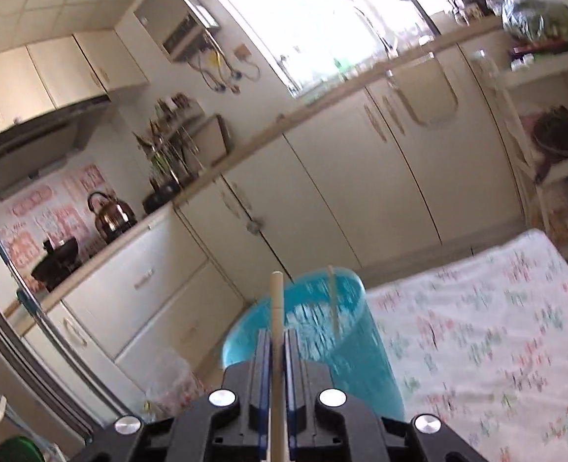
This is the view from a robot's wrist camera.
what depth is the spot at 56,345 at ~59 centimetres
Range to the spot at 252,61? ~154 centimetres
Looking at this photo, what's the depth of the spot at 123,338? ~108 centimetres
